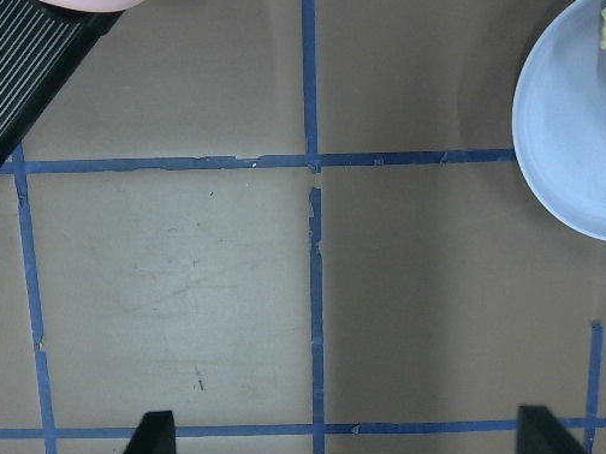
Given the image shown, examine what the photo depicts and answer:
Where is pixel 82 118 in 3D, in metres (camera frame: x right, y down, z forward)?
(-0.178, -0.088, 0.454)

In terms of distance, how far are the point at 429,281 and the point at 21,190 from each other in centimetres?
35.4

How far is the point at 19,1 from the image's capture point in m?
0.419

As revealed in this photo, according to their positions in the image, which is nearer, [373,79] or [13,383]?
[373,79]

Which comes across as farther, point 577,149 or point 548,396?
point 548,396

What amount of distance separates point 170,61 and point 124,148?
80 millimetres

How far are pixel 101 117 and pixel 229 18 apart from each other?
12.9cm

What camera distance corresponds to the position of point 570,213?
45.9 centimetres

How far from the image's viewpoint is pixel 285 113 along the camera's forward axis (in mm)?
452

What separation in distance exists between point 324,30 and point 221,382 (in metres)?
0.316

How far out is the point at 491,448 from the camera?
526 mm

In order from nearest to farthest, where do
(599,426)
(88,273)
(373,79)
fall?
(373,79) < (88,273) < (599,426)

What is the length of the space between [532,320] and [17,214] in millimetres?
451

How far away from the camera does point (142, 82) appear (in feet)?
1.465

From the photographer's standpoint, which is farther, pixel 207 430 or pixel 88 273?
pixel 207 430

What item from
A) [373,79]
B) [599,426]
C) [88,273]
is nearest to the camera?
[373,79]

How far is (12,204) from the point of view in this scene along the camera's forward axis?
472 mm

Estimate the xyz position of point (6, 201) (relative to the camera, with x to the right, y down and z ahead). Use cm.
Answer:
(-24.8, -2.2, 47.1)

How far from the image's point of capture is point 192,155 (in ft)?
1.514

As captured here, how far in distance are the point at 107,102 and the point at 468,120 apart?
291mm

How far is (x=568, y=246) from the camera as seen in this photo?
47.7cm

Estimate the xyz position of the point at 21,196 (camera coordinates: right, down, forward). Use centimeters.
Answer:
(-23.6, -2.6, 47.0)

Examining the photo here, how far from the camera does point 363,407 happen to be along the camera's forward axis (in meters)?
0.516
